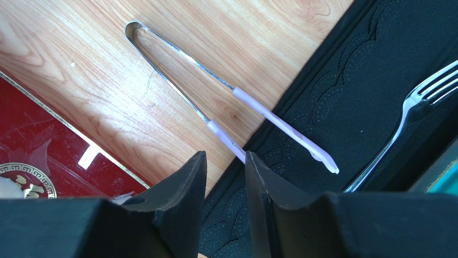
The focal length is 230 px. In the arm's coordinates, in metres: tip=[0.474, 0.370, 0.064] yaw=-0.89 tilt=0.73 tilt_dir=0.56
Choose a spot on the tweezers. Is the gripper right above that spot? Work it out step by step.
Tweezers: at (320, 155)
Where the gripper would land: (220, 142)
Error right in the picture ≈ 0.079 m
Error up in the picture ≈ -0.011 m
Picture right, in the arm's axes = (cos(yaw), sin(yaw)) = (cos(-0.89), sin(-0.89)) = (0.629, -0.777)
Picture up, in the arm's axes = (-sin(yaw), cos(yaw)) = (0.777, 0.629)
Move = error right * picture right + error up * picture up = 0.079 * (0.629, -0.777) + (-0.011) * (0.777, 0.629) = (0.041, -0.068) m
Target = tip + move = (0.474, 0.370) + (0.041, -0.068) = (0.515, 0.302) m
Distance to move = sqrt(0.041^2 + (-0.068)^2) = 0.079 m
Lined up (within 0.02 m)? 0.079 >= 0.02, so no
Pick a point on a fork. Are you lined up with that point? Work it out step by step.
Fork: at (433, 90)
Where the gripper would land: (220, 142)
Error right in the picture ≈ 0.169 m
Error up in the picture ≈ 0.040 m
Picture right, in the arm's axes = (cos(yaw), sin(yaw)) = (cos(-0.89), sin(-0.89)) = (0.629, -0.777)
Picture up, in the arm's axes = (-sin(yaw), cos(yaw)) = (0.777, 0.629)
Move = error right * picture right + error up * picture up = 0.169 * (0.629, -0.777) + 0.040 * (0.777, 0.629) = (0.137, -0.106) m
Target = tip + move = (0.474, 0.370) + (0.137, -0.106) = (0.611, 0.264) m
Distance to move = sqrt(0.137^2 + (-0.106)^2) = 0.173 m
Lined up (within 0.02 m)? 0.173 >= 0.02, so no
